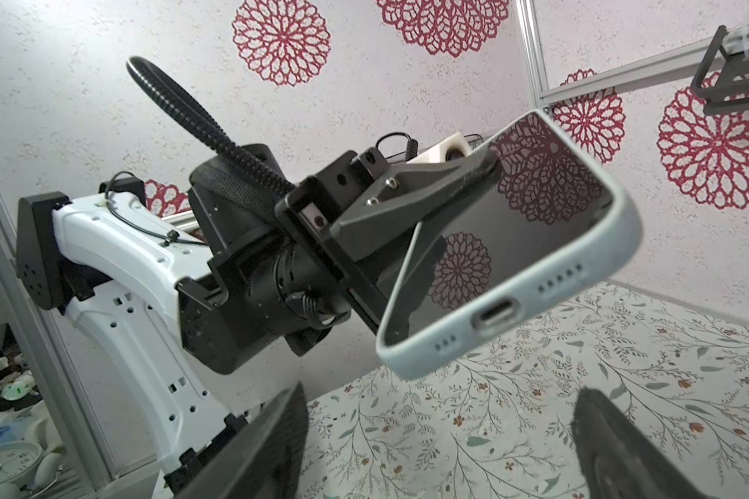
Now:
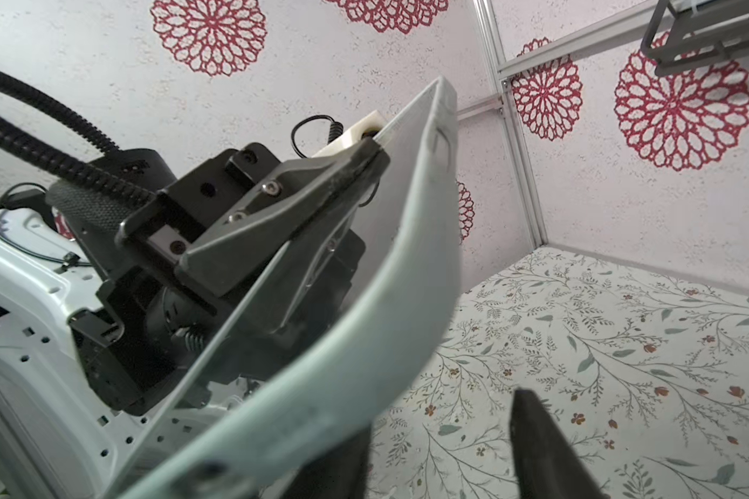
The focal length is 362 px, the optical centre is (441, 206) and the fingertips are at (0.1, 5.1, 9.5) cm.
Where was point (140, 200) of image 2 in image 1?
[279, 184]
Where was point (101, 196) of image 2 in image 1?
[243, 179]
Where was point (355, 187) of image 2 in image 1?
[480, 185]
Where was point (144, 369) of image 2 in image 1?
[243, 331]
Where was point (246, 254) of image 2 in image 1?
[386, 229]
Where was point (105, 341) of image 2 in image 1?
[209, 304]
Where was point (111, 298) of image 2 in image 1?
[221, 267]
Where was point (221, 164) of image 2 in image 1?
[348, 161]
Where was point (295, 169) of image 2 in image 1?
[411, 170]
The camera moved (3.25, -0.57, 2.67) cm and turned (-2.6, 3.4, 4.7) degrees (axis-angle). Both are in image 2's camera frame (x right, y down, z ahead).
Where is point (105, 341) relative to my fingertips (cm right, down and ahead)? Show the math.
In image 1: (209, 304)
Lens distortion: small
Without the rotation = (209, 304) rotated by (2.6, -3.4, -4.7) degrees = (189, 310)
Disparity in x = 189 - 105 = 84 px
Pixels from centre = 189 - 441 = -252 px
Depth = (focal length × move right - pixels from centre × move ahead) / disparity = (362 × 3.25 - (-252) × 2.67) / 84 = (1176.5 - (-672.84)) / 84 = 1849.34 / 84 = 22.0 cm
Right of the camera ≈ -20.5 cm
Down from the camera ≈ 7.7 cm
Offset = (right, down, depth) - fingertips = (-20.5, 7.7, 22.0) - (0.1, 5.1, 9.5) = (-20.6, 2.6, 12.5) cm
Between the fingers? no
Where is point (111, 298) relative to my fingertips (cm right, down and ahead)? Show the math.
In image 1: (221, 267)
Lens distortion: small
Without the rotation = (221, 267) rotated by (2.6, -3.4, -4.7) degrees = (198, 271)
Disparity in x = 198 - 111 = 87 px
Pixels from centre = 198 - 441 = -243 px
Depth = (focal length × move right - pixels from centre × move ahead) / disparity = (362 × 3.25 - (-243) × 2.67) / 87 = (1176.5 - (-648.81)) / 87 = 1825.31 / 87 = 21.0 cm
Right of the camera ≈ -19.2 cm
Down from the camera ≈ 5.0 cm
Offset = (right, down, depth) - fingertips = (-19.2, 5.0, 21.0) - (0.1, 5.1, 9.5) = (-19.3, -0.1, 11.5) cm
Between the fingers? no
